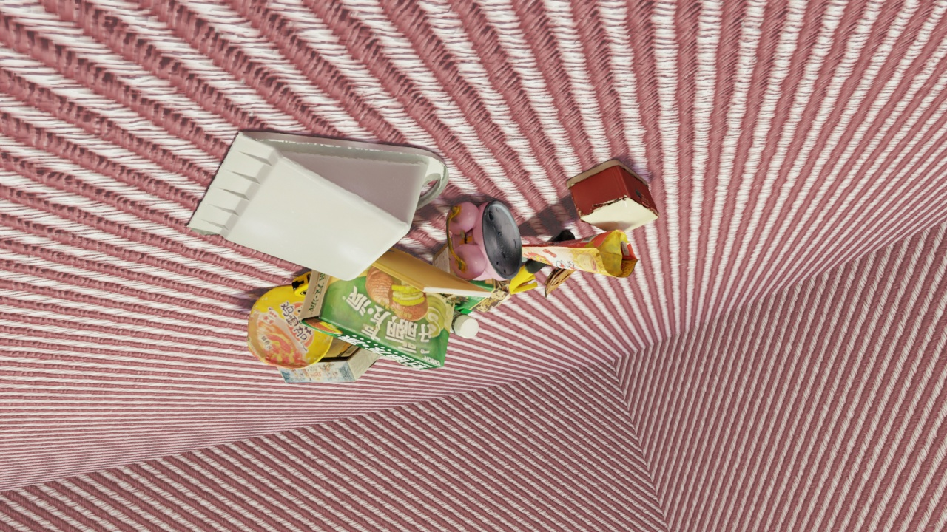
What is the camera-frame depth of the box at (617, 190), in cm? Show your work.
Edge pixels: (577, 211), (646, 183)
Real size parallel to the image plane: about 11.5 cm
Size in pixels = sqrt((646 - 577)^2 + (211 - 183)^2) = 74 px
Focal length: about 680 px
Depth = focal length * real size / size in pixels = 680 * 11.5 / 74 = 105.7 cm
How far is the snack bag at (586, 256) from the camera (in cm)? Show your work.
Edge pixels: (522, 245), (636, 262)
Real size parallel to the image plane: about 18.9 cm
Size in pixels = sqrt((636 - 522)^2 + (262 - 245)^2) = 115 px
Depth = focal length * real size / size in pixels = 680 * 18.9 / 115 = 111.8 cm
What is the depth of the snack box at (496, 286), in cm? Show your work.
Edge pixels: (434, 255), (509, 298)
Real size parallel to the image plane: about 14.4 cm
Size in pixels = sqrt((509 - 434)^2 + (298 - 255)^2) = 86 px
Depth = focal length * real size / size in pixels = 680 * 14.4 / 86 = 113.9 cm
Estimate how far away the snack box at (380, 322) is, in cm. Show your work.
Edge pixels: (306, 291), (448, 339)
Real size parallel to the image plane: about 22.8 cm
Size in pixels = sqrt((448 - 306)^2 + (339 - 291)^2) = 150 px
Depth = focal length * real size / size in pixels = 680 * 22.8 / 150 = 103.4 cm
